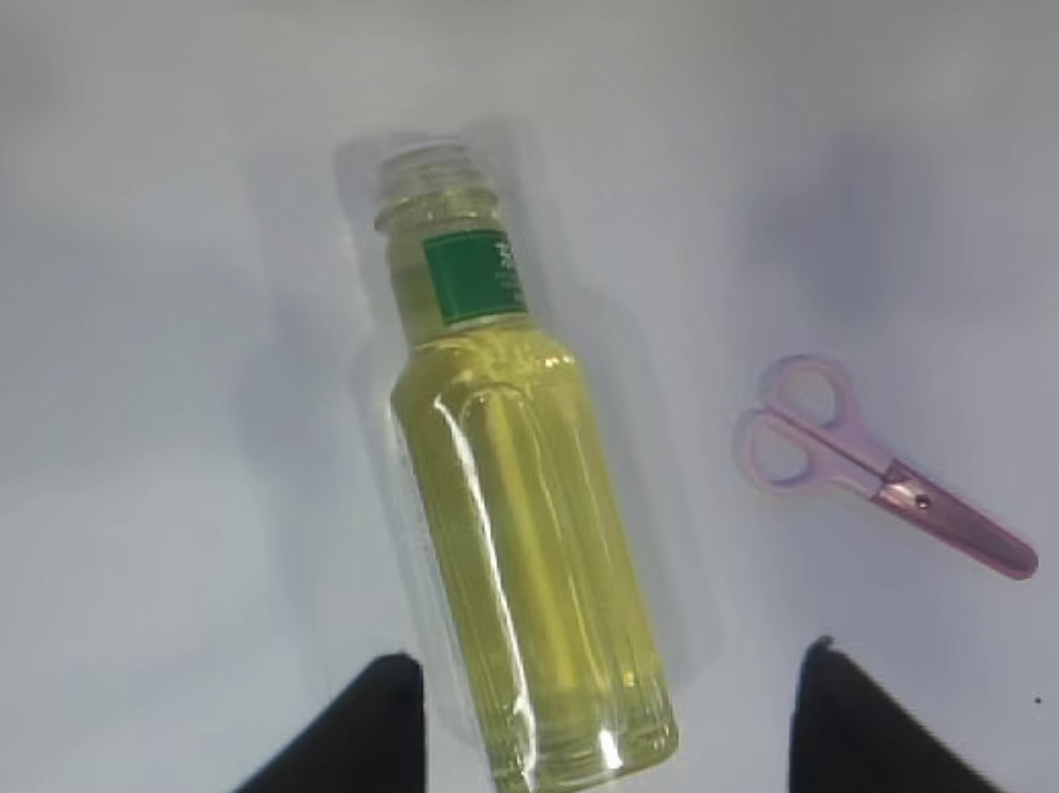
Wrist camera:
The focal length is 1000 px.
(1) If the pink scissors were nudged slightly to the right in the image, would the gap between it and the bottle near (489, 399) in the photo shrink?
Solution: no
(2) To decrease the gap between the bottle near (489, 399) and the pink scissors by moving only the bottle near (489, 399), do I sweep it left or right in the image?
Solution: right
